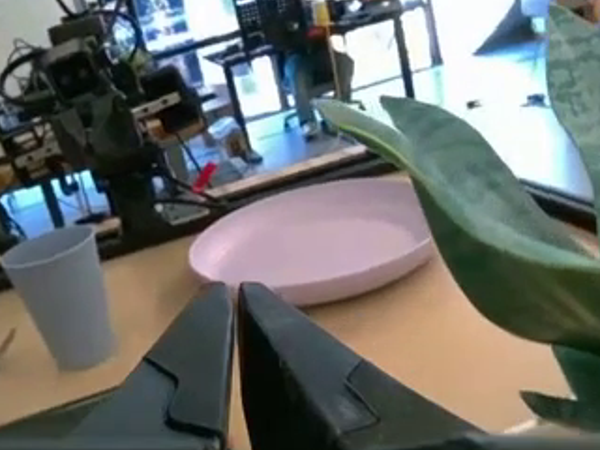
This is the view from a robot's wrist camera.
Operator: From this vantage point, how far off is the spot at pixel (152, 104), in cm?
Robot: 58.1 cm, roughly.
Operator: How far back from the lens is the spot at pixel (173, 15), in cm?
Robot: Close to 464.6 cm.
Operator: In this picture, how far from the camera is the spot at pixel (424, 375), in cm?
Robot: 41.6 cm or so.
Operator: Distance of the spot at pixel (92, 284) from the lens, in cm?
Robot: It's 48.9 cm away.
